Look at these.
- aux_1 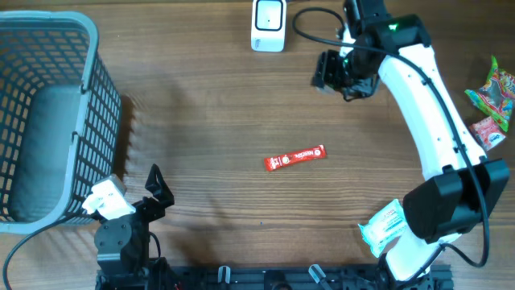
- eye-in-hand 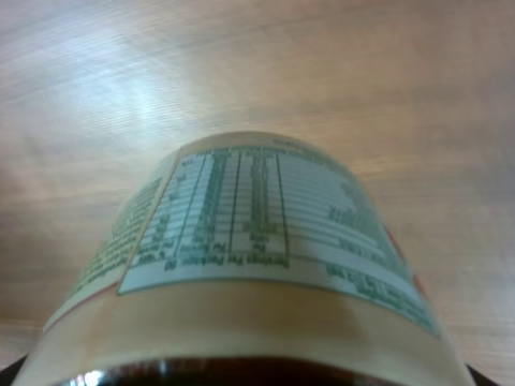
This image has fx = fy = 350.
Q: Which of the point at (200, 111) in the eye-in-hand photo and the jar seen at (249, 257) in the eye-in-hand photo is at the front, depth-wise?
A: the jar seen at (249, 257) in the eye-in-hand photo
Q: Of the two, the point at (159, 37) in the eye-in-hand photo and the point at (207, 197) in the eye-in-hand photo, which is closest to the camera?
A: the point at (207, 197) in the eye-in-hand photo
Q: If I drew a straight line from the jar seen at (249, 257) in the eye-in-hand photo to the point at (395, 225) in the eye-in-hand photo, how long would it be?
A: 9.0 in
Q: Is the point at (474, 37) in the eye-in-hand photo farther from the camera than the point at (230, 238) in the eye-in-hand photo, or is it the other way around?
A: the point at (474, 37) in the eye-in-hand photo
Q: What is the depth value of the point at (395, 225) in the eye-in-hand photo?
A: 10.3 in
